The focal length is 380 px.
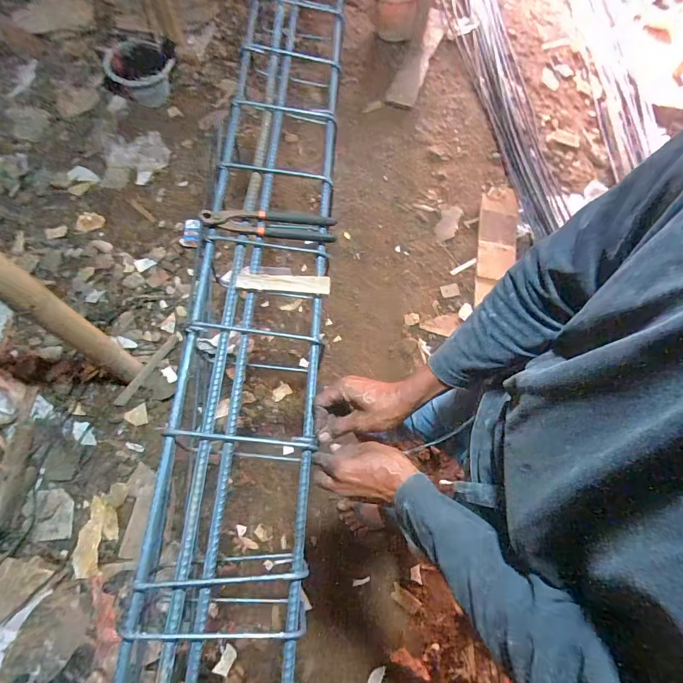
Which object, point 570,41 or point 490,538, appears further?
point 570,41

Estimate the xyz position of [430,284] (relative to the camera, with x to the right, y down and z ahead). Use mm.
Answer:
(338, -216, 1433)

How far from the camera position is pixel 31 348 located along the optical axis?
1286 millimetres

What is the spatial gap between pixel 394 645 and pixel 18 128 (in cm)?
239.0

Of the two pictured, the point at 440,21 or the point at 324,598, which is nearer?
the point at 324,598

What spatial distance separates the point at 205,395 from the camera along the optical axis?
4.228ft

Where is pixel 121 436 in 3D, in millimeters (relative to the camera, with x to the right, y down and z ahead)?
(-716, 310, 1229)

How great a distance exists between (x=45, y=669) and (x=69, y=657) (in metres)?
0.05

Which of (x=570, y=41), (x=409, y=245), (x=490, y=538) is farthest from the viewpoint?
(x=570, y=41)

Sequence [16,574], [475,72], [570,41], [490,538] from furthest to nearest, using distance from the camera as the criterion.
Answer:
[570,41] → [475,72] → [16,574] → [490,538]

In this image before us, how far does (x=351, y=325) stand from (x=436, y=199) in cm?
63.9

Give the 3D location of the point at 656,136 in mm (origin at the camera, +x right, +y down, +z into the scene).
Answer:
(1452, -942, 1741)

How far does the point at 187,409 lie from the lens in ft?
4.16

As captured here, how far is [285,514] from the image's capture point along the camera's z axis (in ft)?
3.94

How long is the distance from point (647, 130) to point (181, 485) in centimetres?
246.8

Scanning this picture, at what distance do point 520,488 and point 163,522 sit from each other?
3.886 feet

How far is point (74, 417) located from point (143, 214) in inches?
31.40

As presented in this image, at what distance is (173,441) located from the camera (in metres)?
1.23

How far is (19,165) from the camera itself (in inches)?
60.29

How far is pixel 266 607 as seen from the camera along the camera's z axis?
1.10 metres

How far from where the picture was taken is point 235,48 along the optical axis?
1.69 meters

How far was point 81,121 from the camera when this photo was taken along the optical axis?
165.7 cm
